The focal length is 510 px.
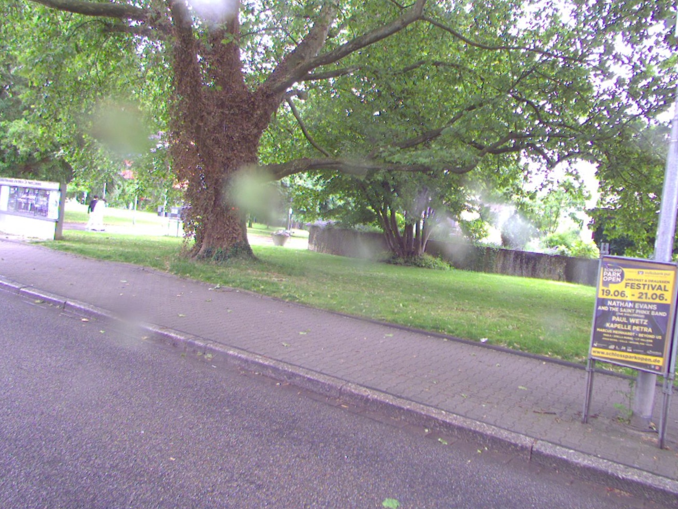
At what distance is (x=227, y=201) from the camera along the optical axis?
13.4m

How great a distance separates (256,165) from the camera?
1408 centimetres

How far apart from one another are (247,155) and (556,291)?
11495 mm

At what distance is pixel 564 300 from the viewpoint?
49.1 feet

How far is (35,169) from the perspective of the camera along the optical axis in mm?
31410

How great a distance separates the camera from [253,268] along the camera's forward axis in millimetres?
13029

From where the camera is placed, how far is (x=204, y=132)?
12.5 m

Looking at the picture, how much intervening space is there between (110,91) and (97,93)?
0.71m

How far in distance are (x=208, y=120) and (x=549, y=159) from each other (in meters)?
9.93

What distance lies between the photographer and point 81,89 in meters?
18.3

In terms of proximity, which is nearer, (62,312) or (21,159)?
(62,312)

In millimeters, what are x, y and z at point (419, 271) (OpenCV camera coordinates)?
(3514, 702, 21978)

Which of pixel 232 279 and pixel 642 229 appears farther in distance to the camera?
pixel 642 229

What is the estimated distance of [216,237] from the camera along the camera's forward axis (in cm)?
1375

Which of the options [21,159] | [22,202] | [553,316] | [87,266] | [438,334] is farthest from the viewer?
[21,159]

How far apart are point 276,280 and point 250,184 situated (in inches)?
129

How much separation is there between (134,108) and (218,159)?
10886 mm

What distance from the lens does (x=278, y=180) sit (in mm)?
14045

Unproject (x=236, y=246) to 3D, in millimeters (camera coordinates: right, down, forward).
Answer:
(-2661, -194, 13784)

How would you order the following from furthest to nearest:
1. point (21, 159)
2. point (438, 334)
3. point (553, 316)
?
point (21, 159) > point (553, 316) > point (438, 334)

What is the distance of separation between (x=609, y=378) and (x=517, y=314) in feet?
13.6

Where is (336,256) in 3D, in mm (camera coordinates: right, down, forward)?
(-53, 97, 27841)
